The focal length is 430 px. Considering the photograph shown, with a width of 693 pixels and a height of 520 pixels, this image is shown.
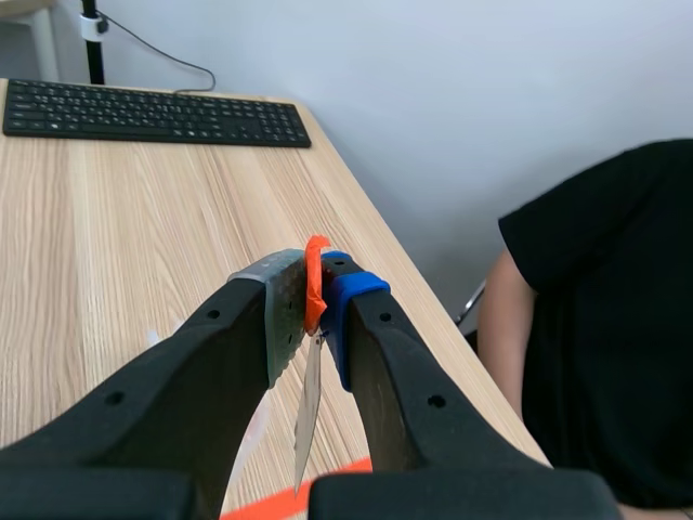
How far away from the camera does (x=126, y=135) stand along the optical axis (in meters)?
0.585

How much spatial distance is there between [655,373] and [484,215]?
0.433 metres

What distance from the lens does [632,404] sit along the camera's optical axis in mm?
548

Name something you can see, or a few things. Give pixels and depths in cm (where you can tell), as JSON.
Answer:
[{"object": "strip", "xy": [315, 284]}, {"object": "keyboard", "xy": [152, 111], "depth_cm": 63.1}]

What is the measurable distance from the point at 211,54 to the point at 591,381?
849 mm

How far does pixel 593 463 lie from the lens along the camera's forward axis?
0.575 m

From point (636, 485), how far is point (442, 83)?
67.3 cm

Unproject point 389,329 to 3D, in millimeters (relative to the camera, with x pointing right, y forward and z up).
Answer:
(7, 84, -14)

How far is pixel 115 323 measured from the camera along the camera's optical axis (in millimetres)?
403

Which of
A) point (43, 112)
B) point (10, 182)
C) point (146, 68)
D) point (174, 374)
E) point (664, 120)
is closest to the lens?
point (174, 374)

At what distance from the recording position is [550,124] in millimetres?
734

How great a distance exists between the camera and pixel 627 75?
2.169 ft

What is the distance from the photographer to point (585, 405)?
57.4cm

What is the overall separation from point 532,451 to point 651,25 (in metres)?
0.624

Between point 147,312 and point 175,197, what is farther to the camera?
point 175,197

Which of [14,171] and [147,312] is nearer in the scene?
[147,312]

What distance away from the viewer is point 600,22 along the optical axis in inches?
24.70

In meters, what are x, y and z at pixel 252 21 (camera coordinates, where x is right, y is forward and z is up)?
(-0.179, 0.749, 0.422)
